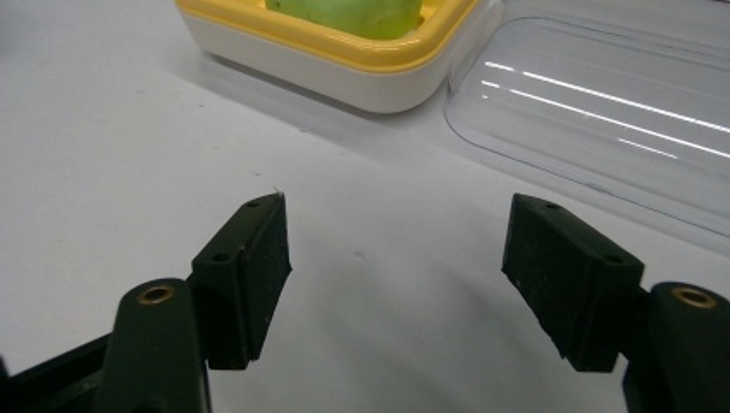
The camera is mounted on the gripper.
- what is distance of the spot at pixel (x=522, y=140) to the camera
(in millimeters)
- Approx. 146 millimeters.
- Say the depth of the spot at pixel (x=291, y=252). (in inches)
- Approx. 5.0 inches.
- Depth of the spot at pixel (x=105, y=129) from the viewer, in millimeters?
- Approx. 169 millimeters.
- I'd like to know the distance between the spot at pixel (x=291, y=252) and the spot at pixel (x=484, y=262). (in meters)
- Approx. 0.064 meters.
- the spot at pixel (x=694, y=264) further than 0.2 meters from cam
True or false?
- False.
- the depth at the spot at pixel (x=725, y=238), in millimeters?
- Approx. 119 millimeters.
